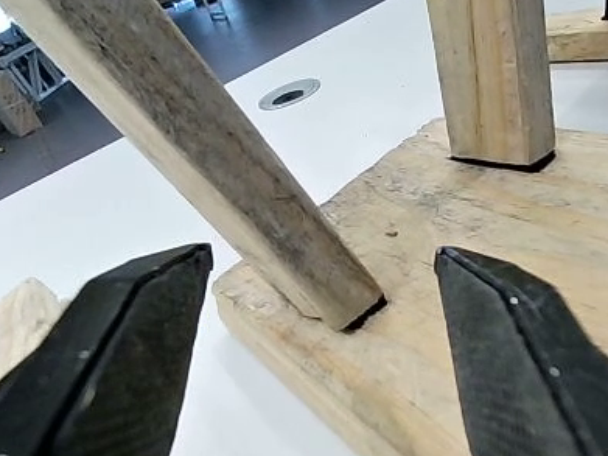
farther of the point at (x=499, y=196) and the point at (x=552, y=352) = the point at (x=499, y=196)
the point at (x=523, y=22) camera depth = 152 millimeters
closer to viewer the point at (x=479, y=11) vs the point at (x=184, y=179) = the point at (x=184, y=179)
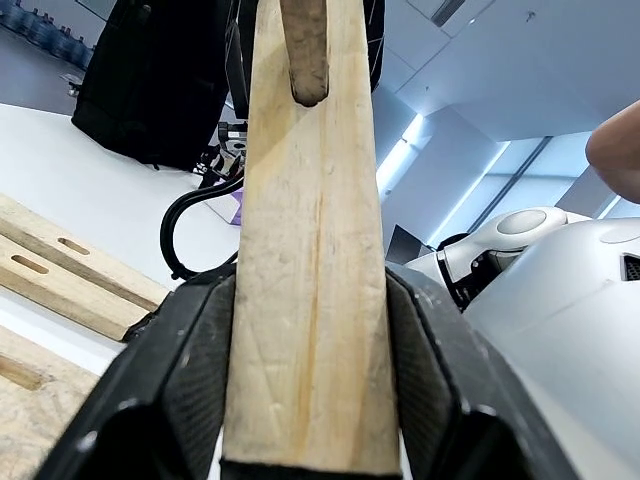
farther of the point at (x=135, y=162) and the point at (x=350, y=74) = the point at (x=135, y=162)
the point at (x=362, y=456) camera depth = 66 millimeters
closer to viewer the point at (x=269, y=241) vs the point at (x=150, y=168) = the point at (x=269, y=241)
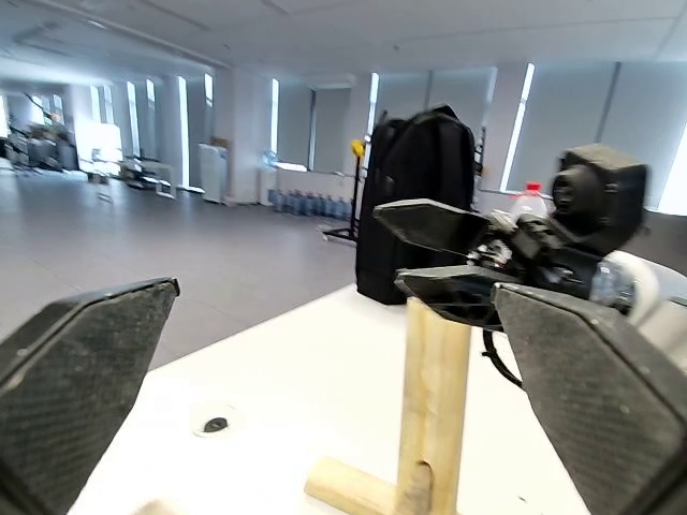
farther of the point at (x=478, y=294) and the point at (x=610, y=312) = the point at (x=478, y=294)
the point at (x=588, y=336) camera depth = 62 millimeters
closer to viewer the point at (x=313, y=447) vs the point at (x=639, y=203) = the point at (x=639, y=203)
